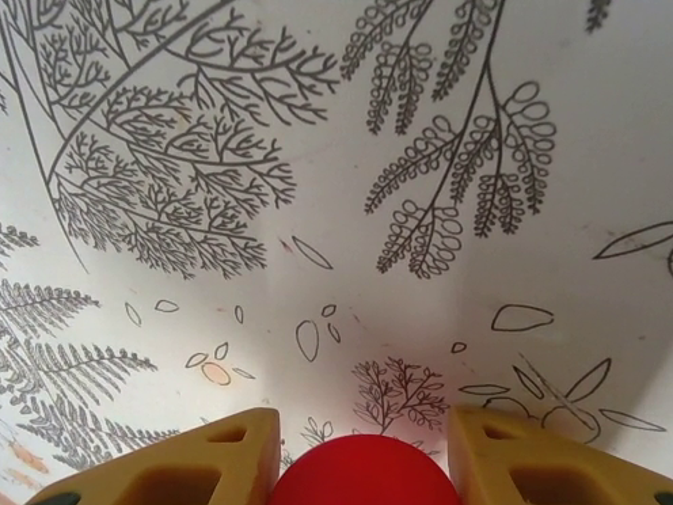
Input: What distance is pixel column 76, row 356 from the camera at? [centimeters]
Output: 14 centimeters.
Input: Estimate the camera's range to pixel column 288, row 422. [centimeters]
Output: 12 centimeters.
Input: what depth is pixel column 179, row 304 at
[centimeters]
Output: 11 centimeters.
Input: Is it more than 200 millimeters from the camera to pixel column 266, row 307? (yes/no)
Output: No.
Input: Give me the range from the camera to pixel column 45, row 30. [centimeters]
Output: 8 centimeters.
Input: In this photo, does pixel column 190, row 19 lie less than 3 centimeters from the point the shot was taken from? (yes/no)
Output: No.
